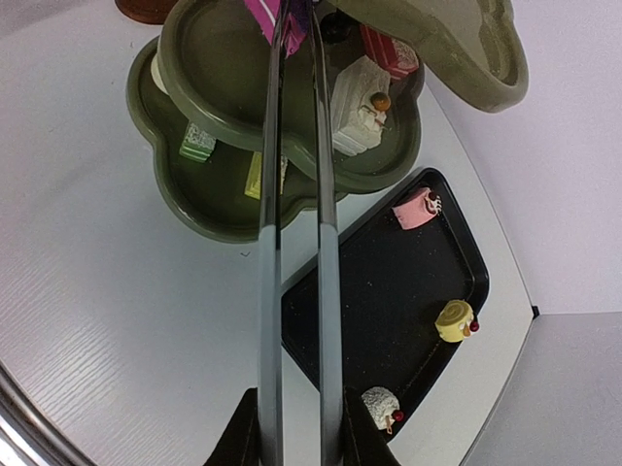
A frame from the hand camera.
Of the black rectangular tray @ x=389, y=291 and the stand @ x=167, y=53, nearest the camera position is the stand.
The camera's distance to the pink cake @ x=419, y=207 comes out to 40 centimeters.
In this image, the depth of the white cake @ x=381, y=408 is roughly 34 centimeters.
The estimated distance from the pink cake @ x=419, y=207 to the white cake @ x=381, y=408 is 25 centimeters.
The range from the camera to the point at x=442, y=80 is 13 centimeters.
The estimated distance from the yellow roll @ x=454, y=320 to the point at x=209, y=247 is 34 centimeters.
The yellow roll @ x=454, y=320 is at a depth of 42 centimeters.
